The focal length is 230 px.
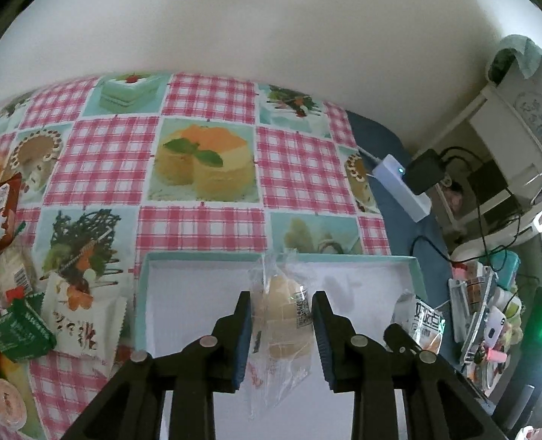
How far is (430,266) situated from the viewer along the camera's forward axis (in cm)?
29.1

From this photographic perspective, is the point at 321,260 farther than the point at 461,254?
No

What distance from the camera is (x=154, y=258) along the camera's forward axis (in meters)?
0.150

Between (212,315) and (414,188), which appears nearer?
(212,315)

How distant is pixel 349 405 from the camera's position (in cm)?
15.9

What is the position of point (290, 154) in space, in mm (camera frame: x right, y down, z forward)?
(24, -82, 281)

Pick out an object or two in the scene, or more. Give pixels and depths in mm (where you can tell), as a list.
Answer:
- plain cream wall [282,29]
- checked tablecloth [207,93]: 270 mm
- clear-wrapped bun [282,319]

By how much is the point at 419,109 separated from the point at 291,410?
570mm

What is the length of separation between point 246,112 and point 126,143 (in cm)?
15.5

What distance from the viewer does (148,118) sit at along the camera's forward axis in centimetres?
23.0

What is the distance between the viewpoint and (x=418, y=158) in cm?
29.1

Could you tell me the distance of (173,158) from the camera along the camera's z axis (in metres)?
0.223

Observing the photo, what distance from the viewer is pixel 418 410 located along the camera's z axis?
0.135 ft

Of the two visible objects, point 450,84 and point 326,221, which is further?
point 450,84

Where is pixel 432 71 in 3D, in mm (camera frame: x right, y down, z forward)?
(311, -306, 303)

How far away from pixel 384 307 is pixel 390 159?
0.760 ft

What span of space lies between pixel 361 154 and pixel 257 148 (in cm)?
18.0

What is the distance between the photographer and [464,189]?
53.3cm
